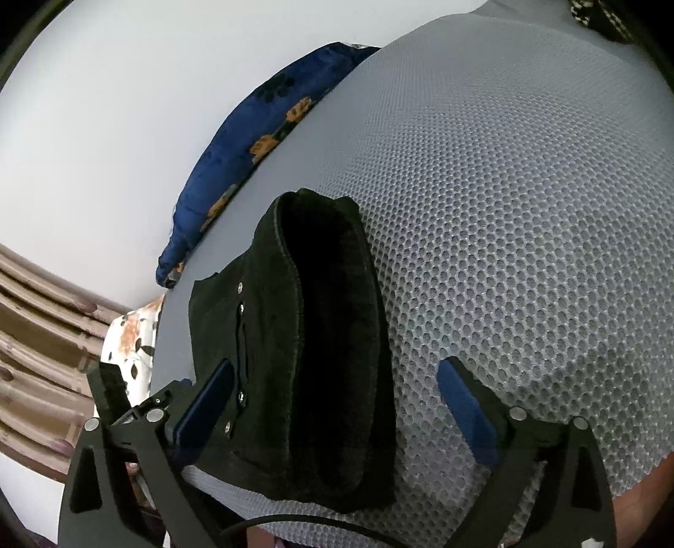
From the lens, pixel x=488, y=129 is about 0.137 metres away.
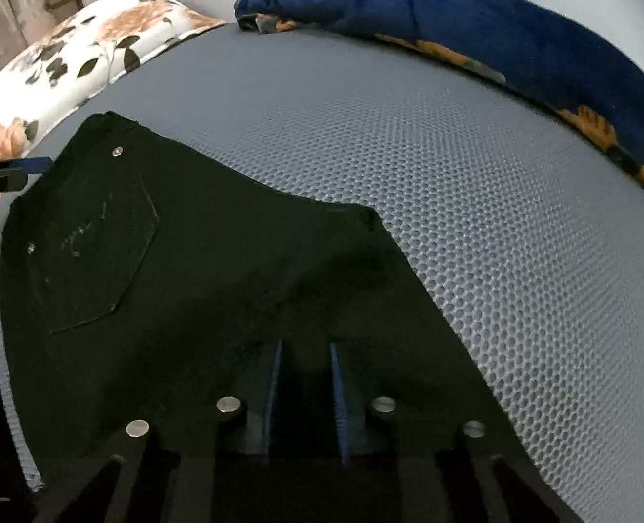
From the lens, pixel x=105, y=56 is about 0.369 metres away.
